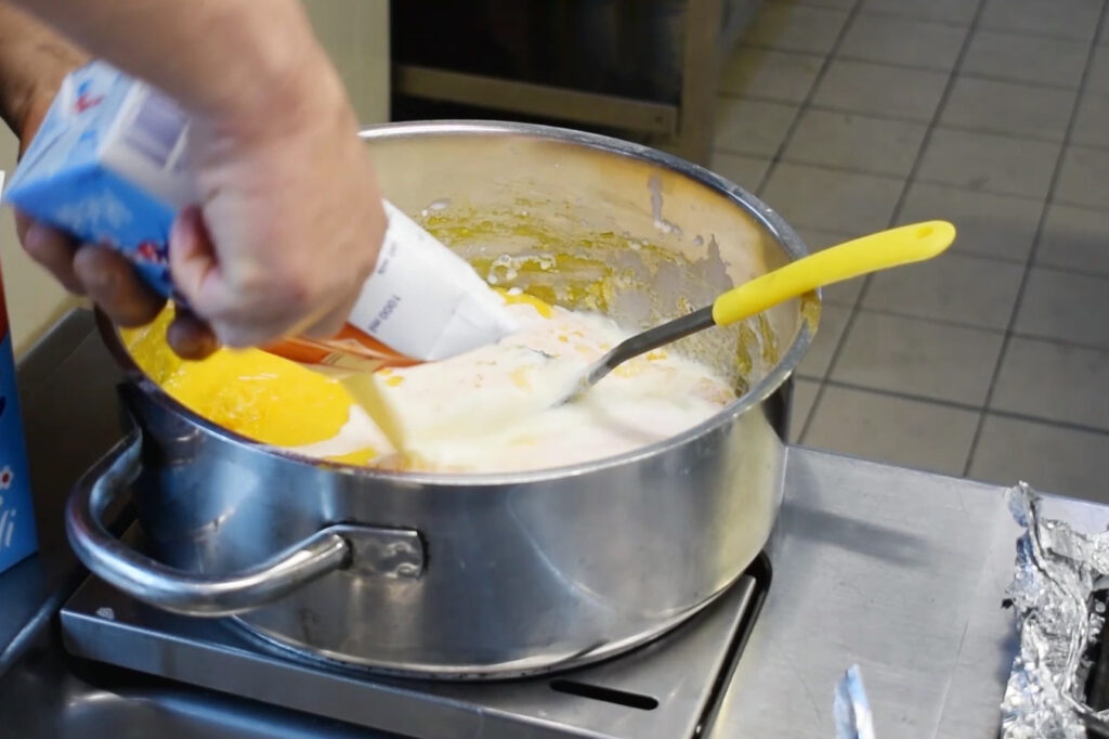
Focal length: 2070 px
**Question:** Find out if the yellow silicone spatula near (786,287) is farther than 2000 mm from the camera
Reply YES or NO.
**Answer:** NO.

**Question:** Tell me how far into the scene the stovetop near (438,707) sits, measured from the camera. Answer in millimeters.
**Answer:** Somewhere near 1037 mm.

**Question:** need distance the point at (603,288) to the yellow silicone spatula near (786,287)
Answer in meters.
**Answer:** It's about 0.305 m.

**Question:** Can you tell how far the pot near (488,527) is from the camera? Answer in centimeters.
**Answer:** About 96.6 cm from the camera.

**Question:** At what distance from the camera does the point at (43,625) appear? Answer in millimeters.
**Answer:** Roughly 1098 mm.

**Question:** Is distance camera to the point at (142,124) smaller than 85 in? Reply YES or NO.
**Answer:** YES.

